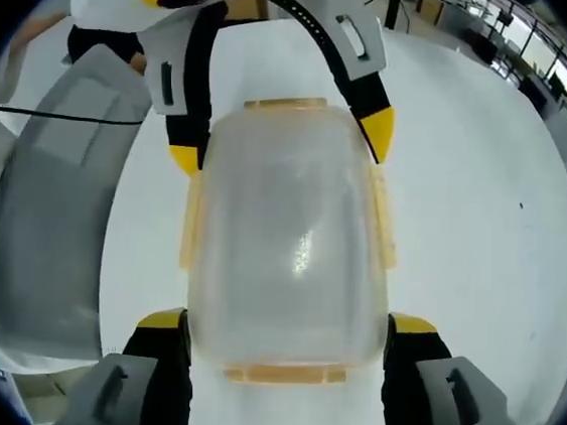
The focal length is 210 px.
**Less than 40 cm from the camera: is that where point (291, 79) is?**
Yes.

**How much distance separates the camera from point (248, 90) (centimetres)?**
Depth: 25.8 cm.

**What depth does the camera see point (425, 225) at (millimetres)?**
I'd estimate 178 mm.

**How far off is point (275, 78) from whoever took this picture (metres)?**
Close to 0.263 m.

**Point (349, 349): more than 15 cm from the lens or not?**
No.

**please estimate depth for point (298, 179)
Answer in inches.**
It's 6.4 in away.

